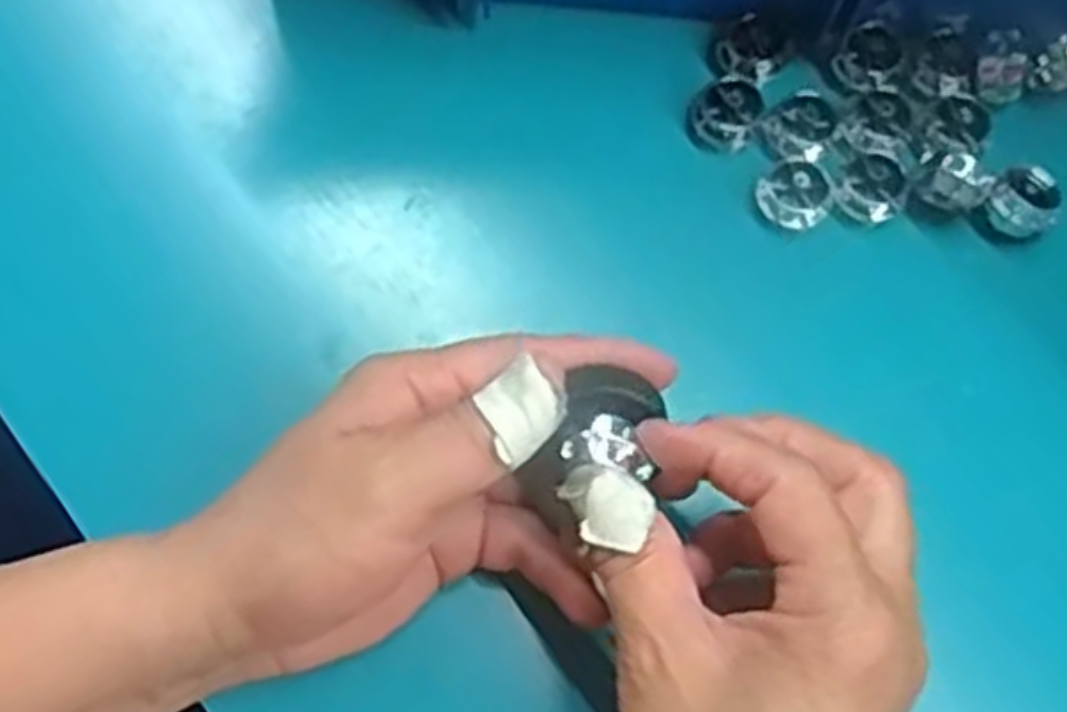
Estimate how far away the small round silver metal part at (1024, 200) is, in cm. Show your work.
Edges: (979, 205), (1061, 204)
Real size ≈ 2.7 cm
Size in the image = √((1061 - 979)² + (205 - 204)²) = 82 px
Focal length ≈ 1210 px
Distance = focal length × real size / size in the image = 1210 × 2.7 / 82 = 39.8 cm
